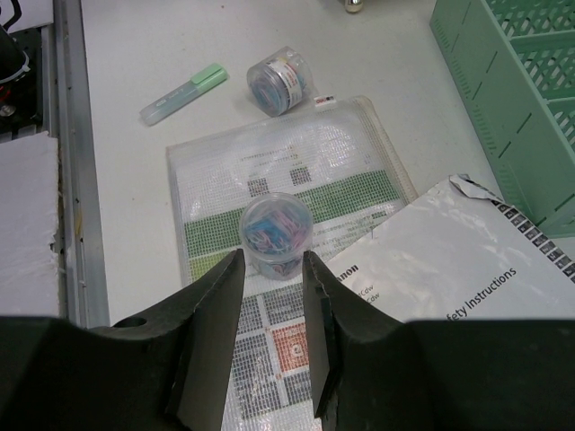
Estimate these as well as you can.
- nearest pick (the spot at x=278, y=45, the spot at x=352, y=133): The spot at x=352, y=133
- the spot at x=28, y=83 compared to the pouch at x=216, y=171, nearer: The pouch at x=216, y=171
- estimated depth of the spot at x=113, y=320: 12.2 inches
- the spot at x=113, y=136 distance to camera: 16.3 inches
- camera-nearest of the spot at x=535, y=90 and the spot at x=554, y=87: The spot at x=535, y=90
